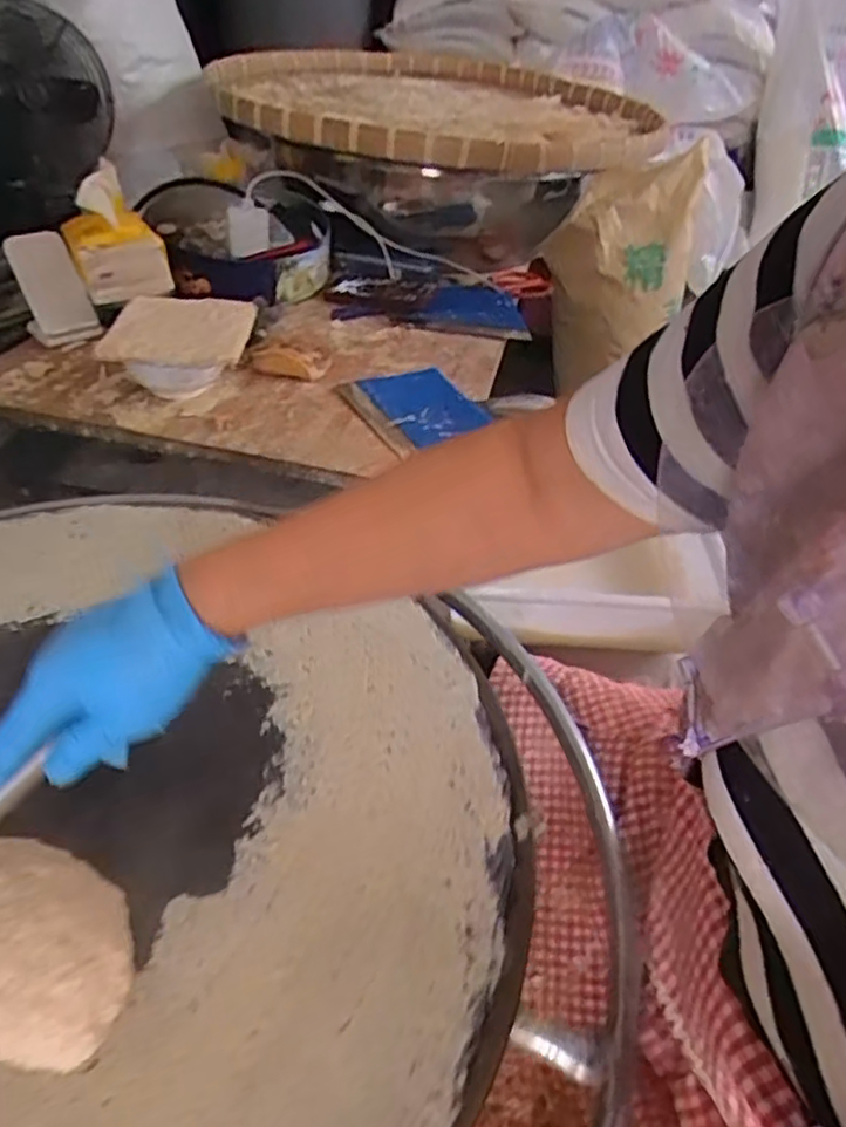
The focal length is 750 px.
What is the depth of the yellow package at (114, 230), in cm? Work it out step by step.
Endpoints: (102, 160), (162, 296)
Real size ≈ 18.0 cm
Size in the image = √((162 − 102)² + (296 − 160)²) = 149 px
Depth = focal length × real size / size in the image = 750 × 18.0 / 149 = 90.6 cm
